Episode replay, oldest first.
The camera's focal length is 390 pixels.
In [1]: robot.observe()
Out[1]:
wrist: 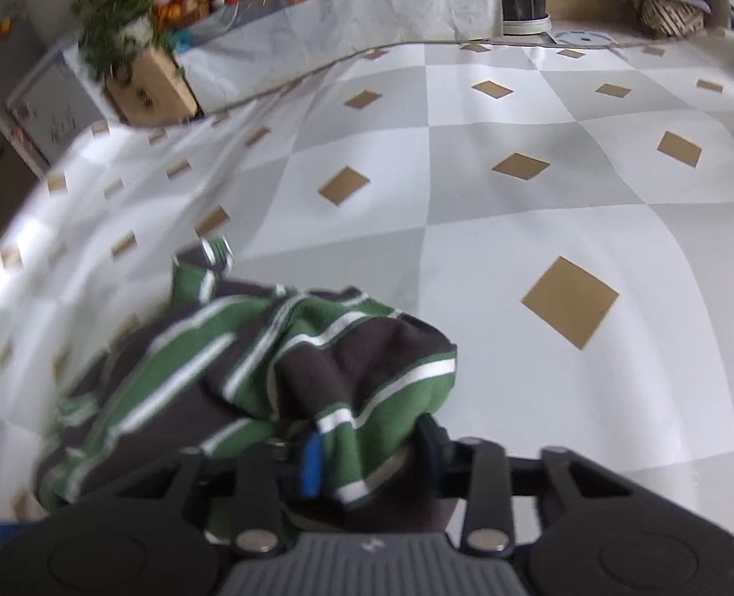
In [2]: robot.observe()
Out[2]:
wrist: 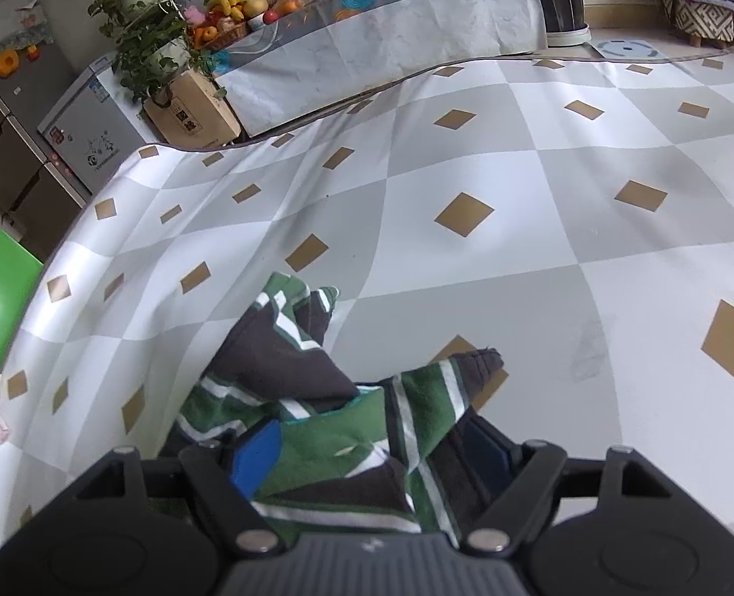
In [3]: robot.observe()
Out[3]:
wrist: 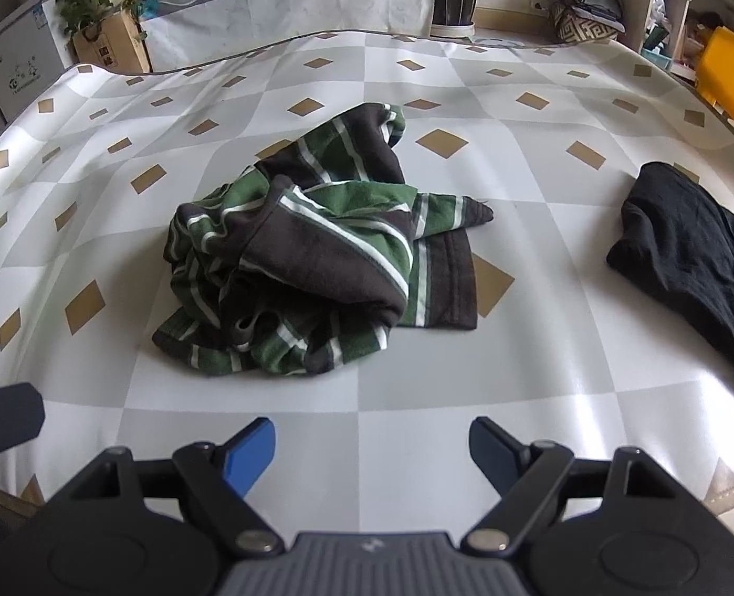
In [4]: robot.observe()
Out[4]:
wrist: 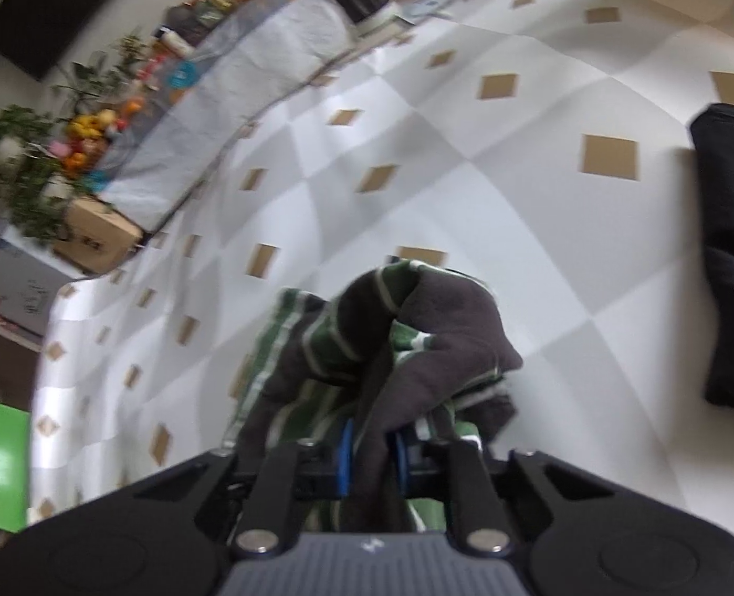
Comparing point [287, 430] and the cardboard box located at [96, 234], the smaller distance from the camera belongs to point [287, 430].
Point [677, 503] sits 124 millimetres from the camera.
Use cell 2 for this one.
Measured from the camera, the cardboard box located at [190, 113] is 1299 millimetres away.
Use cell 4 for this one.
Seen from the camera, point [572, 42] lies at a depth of 318 millimetres.
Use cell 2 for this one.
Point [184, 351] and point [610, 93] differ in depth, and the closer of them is point [184, 351].
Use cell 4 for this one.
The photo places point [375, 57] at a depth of 636 millimetres.
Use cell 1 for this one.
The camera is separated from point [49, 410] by 319 millimetres.
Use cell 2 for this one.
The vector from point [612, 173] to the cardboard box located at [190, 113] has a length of 1482 millimetres.
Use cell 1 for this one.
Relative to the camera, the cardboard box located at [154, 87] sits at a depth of 1214 millimetres.
